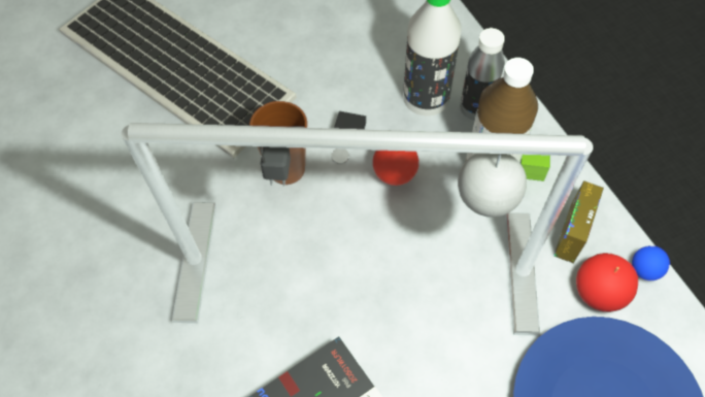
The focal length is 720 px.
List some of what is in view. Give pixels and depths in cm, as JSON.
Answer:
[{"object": "box", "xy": [578, 222], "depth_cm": 85.3}, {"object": "block", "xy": [349, 121], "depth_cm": 98.1}, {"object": "bottle", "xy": [431, 52], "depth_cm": 89.1}, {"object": "keyboard", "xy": [172, 61], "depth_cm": 104.2}]

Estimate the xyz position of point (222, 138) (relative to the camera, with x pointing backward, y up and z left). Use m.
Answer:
(-0.642, 0.053, 0.116)

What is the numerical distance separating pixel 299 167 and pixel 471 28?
1.200 feet

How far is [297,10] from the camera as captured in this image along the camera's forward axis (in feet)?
3.635

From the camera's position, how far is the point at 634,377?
82.4cm

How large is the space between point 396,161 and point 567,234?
226 mm

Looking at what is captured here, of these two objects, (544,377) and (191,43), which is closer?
(544,377)

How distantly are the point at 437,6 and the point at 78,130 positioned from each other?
1.719ft

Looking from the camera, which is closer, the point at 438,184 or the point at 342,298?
the point at 342,298

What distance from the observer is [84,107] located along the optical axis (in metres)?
1.025

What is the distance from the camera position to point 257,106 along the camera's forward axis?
1000 mm

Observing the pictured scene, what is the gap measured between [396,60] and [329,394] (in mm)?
502

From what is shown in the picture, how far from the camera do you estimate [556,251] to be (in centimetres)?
89.0

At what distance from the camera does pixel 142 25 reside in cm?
107.6

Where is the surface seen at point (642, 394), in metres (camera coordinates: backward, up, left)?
(-0.815, -0.221, -0.328)

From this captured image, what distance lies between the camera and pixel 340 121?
981mm

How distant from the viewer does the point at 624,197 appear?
1996mm
